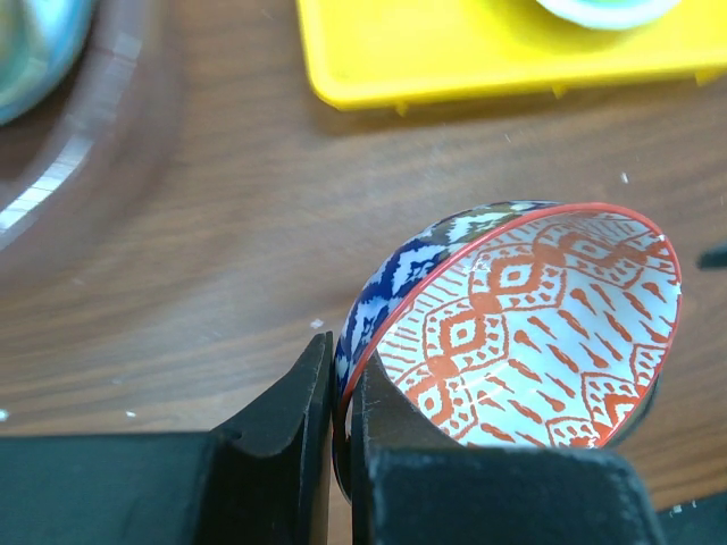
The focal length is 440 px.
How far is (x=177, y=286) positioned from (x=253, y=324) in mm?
62

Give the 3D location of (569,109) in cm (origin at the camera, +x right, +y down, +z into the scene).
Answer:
(16.0, -13.4, 35.4)

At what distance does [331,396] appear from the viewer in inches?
4.52

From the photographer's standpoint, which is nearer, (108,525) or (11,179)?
(108,525)

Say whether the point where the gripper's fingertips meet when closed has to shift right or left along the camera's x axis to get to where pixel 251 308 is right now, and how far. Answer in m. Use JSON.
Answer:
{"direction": "left", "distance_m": 0.081}

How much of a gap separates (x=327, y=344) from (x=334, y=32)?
28.0 centimetres

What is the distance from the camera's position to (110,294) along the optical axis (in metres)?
0.32

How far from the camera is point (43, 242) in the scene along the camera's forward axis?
1.023 ft

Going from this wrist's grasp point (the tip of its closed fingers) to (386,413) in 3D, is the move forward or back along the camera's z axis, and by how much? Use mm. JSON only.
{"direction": "back", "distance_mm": 62}

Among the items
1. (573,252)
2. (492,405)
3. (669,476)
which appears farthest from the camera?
(492,405)

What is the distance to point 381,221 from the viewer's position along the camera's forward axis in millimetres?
339

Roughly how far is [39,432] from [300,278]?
21.8 cm

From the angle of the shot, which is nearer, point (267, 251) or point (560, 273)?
point (560, 273)

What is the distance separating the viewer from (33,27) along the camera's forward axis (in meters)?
0.24

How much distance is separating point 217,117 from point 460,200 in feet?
0.63

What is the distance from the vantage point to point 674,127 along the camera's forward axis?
1.197ft

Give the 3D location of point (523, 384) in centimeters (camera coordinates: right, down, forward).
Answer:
(5.8, 4.1, 16.9)

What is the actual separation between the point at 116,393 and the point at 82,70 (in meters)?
0.23

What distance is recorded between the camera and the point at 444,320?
0.546 feet

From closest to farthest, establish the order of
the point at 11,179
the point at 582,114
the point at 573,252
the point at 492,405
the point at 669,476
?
the point at 669,476, the point at 573,252, the point at 492,405, the point at 11,179, the point at 582,114

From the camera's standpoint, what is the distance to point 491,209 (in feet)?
0.40

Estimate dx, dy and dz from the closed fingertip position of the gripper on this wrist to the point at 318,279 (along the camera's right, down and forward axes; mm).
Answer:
(-31, -22, 187)

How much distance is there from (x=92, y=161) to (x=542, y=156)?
338 millimetres

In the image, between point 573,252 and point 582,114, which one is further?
point 582,114

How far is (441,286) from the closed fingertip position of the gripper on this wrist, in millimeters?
41

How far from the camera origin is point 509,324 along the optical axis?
6.66 inches

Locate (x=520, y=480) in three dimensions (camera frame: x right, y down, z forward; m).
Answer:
(0.011, 0.015, 0.032)
